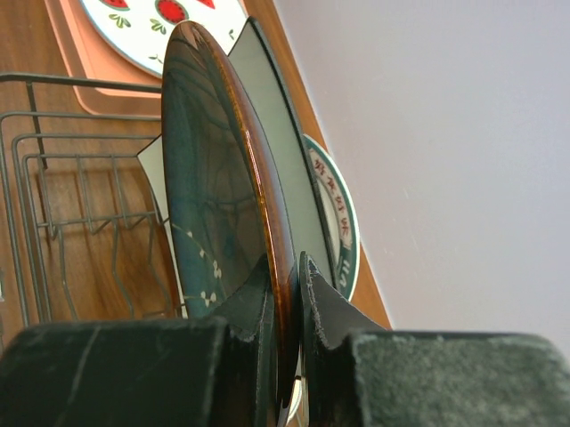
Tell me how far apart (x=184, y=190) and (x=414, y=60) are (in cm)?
34.5

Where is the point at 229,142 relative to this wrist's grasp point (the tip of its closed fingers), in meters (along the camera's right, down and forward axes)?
(-0.030, -0.056, 0.025)

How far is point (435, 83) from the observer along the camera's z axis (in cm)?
42.2

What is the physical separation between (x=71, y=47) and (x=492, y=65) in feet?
1.422

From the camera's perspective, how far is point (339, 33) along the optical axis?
50.5cm

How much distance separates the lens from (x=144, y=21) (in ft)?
1.275

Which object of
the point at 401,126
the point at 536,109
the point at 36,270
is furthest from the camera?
the point at 401,126

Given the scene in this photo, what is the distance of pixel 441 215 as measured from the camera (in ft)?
1.495

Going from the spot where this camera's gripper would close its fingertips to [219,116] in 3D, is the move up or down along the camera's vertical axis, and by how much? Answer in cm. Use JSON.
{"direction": "up", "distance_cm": 6.8}

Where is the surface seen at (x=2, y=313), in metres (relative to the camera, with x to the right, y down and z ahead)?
(-0.233, 0.076, 0.279)

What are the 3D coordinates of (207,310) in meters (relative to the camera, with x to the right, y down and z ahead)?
(-0.062, 0.067, 0.256)

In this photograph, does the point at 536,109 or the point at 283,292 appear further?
the point at 536,109

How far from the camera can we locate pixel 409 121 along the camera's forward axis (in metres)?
0.459

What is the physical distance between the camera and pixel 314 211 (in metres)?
0.197

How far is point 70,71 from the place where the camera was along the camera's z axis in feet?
1.163

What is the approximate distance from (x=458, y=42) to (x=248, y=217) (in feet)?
1.183

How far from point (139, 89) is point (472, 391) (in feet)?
1.160

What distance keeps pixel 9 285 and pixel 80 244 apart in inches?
2.40

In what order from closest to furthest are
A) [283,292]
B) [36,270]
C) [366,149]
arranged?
[283,292] < [36,270] < [366,149]

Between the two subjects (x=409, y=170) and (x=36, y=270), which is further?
(x=409, y=170)

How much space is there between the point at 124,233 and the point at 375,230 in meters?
0.352

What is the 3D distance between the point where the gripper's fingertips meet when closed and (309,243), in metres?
0.046

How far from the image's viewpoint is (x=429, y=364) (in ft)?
0.104

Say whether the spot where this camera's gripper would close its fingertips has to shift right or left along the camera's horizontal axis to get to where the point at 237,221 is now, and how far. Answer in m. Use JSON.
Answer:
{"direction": "left", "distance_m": 0.029}

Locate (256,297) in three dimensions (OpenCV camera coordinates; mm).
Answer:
(-10, 21, 96)

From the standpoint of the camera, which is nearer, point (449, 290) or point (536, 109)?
point (536, 109)

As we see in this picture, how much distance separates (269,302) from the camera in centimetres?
9.4
